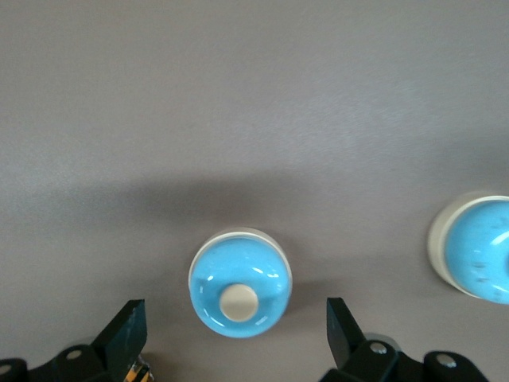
Query: Distance of the blue bell at (239,282) from the lens in inches? Round it. Tell me briefly.
Result: Maybe 6 inches.
